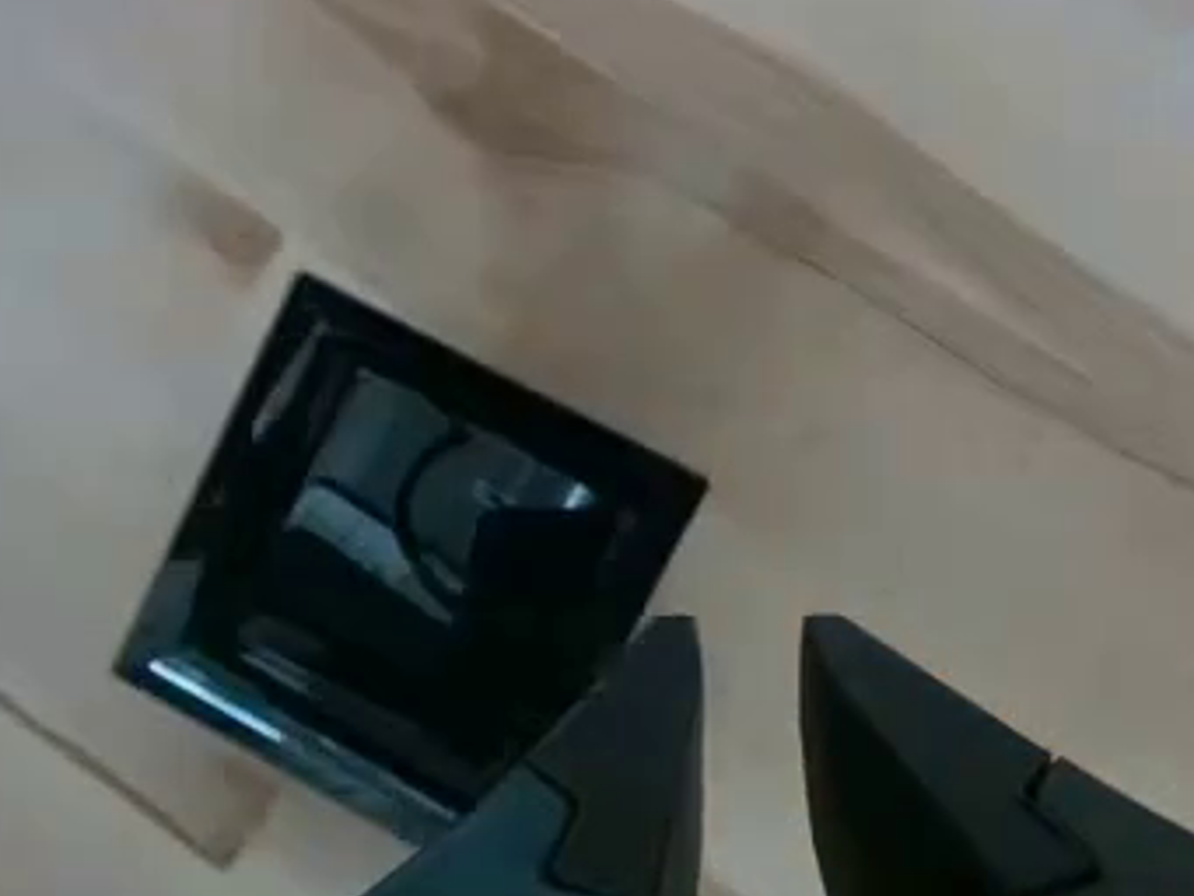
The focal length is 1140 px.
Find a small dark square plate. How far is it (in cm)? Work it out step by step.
Pixel: (428, 537)
Opposite edges: (302, 774), (504, 378)
Apparent size = √((504 − 302)² + (774 − 378)²) = 445 px
True size ≈ 6.5 cm
Distance from the camera = focal length × true size ÷ apparent size = 1140 × 6.5 ÷ 445 = 16.7 cm
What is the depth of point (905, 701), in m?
0.085
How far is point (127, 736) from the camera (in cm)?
17.5
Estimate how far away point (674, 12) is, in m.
0.161
